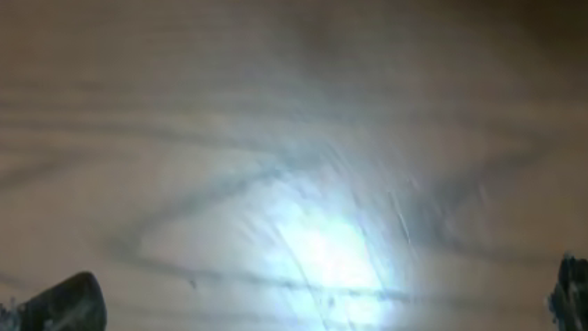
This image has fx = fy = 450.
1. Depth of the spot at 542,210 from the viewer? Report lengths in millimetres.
172 millimetres
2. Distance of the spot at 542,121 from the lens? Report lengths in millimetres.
162 millimetres
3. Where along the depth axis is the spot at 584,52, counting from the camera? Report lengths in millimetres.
152 millimetres
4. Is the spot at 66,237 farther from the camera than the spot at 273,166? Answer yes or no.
yes
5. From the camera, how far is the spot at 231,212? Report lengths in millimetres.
197 millimetres
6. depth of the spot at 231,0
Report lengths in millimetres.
169 millimetres
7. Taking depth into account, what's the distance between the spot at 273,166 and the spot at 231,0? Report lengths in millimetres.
66 millimetres
